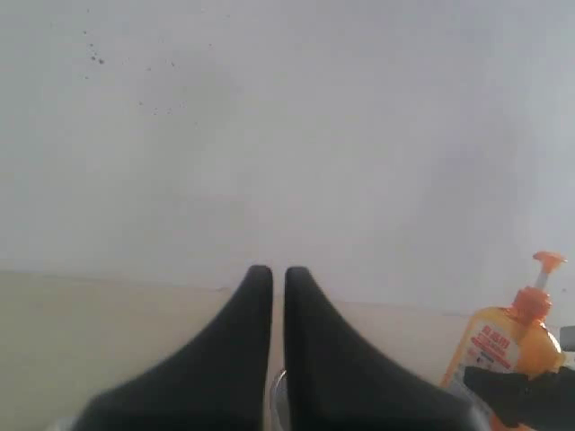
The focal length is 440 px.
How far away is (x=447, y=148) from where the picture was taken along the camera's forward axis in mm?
646

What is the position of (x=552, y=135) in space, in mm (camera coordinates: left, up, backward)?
(-403, 92, -674)

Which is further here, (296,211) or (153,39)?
(296,211)

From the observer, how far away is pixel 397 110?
602 mm

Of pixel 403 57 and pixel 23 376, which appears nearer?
pixel 23 376

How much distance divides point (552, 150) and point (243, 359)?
0.750 meters

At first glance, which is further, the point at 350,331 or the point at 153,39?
the point at 153,39

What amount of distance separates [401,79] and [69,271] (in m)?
0.517

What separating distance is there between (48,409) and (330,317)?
1.585ft

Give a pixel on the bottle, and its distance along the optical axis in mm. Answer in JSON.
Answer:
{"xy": [505, 345], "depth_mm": 502}

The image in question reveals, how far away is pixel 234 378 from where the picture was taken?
0.063 metres

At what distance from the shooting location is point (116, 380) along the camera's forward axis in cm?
51.0

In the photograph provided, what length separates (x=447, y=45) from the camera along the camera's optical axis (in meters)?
0.574

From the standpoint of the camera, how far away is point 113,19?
19.33 inches

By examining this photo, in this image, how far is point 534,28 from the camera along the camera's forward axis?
0.590m

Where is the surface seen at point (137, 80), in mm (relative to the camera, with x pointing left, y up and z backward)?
(174, 135, -521)

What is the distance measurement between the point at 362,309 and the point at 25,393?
50.9 cm

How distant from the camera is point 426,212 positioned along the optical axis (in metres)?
0.690
